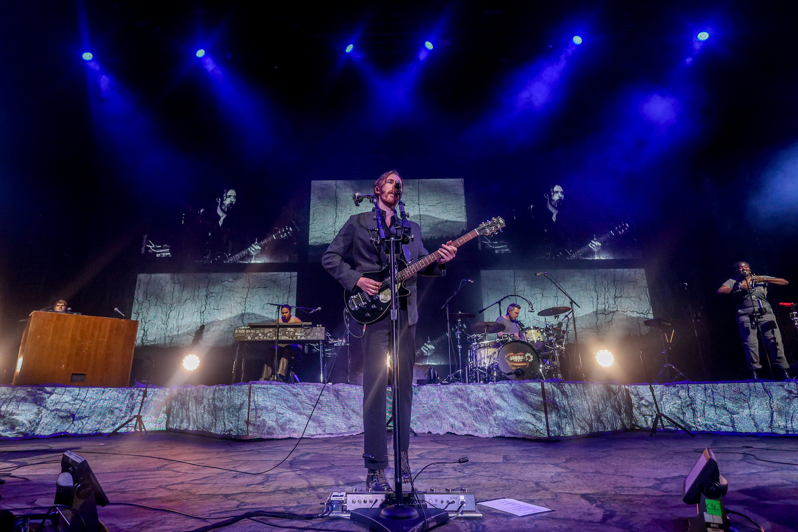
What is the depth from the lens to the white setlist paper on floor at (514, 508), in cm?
188.7
